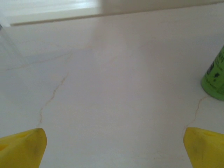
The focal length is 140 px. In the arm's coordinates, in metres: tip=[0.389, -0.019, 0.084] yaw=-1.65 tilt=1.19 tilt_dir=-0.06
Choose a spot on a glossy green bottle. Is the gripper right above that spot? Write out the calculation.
Glossy green bottle: at (214, 79)
Spot straight below the gripper: (118, 161)
Error right in the picture ~ 0.126 m
Error up in the picture ~ 0.084 m
Picture right, in the arm's axes = (cos(yaw), sin(yaw)) = (cos(-1.65), sin(-1.65)) = (-0.079, -0.997)
Picture up, in the arm's axes = (-sin(yaw), cos(yaw)) = (0.997, -0.079)
Move = error right * picture right + error up * picture up = 0.126 * (-0.079, -0.997) + 0.084 * (0.997, -0.079) = (0.074, -0.132) m
Target = tip + move = (0.389, -0.019) + (0.074, -0.132) = (0.463, -0.151) m
Distance to move = sqrt(0.074**2 + (-0.132)**2) = 0.151 m
Lined up (within 0.02 m)? 0.151 >= 0.02, so no
